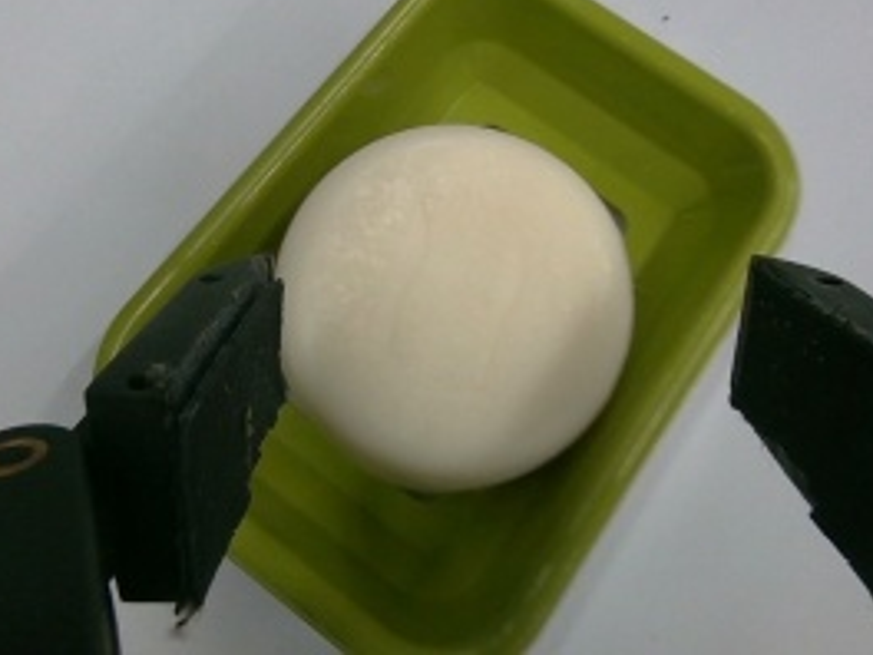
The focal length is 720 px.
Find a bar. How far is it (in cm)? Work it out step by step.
Pixel: (457, 302)
Edges: (454, 127), (454, 491)
Size in the image = 491 - 127 = 364 px
Physical size ≈ 6.3 cm
Distance from the camera = focal length * physical size / size in the image = 720 * 6.3 / 364 = 12.5 cm
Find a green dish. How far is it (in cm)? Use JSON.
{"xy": [719, 140], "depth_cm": 15.5}
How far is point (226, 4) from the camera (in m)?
0.196
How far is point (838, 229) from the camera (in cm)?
18.3
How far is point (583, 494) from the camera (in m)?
0.126
